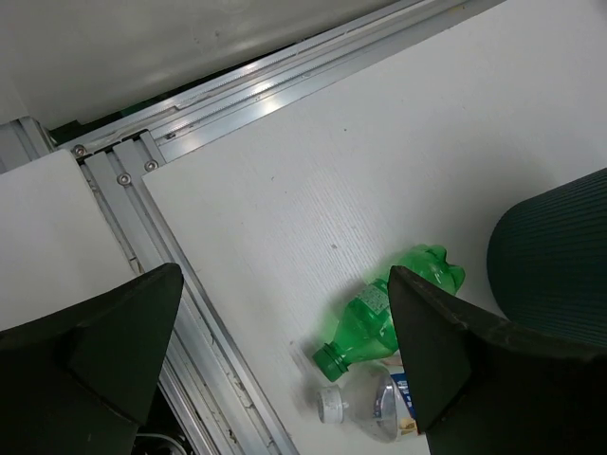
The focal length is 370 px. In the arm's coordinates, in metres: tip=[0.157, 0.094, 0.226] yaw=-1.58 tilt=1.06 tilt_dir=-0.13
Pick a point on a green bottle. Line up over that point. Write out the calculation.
Green bottle: pixel (365, 336)
Going straight down, the gripper lands at: (244, 284)
Gap right in the image ≈ 0.103 m
Gap up in the image ≈ -0.045 m
Image right, in the arm's axes = (cos(yaw), sin(yaw)) = (cos(-1.58), sin(-1.58)) = (-0.009, -1.000)
Image up, in the arm's axes = (-sin(yaw), cos(yaw)) = (1.000, -0.009)
Move = gap right × image right + gap up × image up = 0.103 × (-0.009, -1.000) + (-0.045) × (1.000, -0.009) = (-0.046, -0.103) m
Target = tip + move = (0.157, 0.094) + (-0.046, -0.103) = (0.111, -0.009) m
Length of the move = √((-0.046)² + (-0.103)²) = 0.113 m
Lined up before the move (within 0.02 m)? 0.113 ≥ 0.02, so no
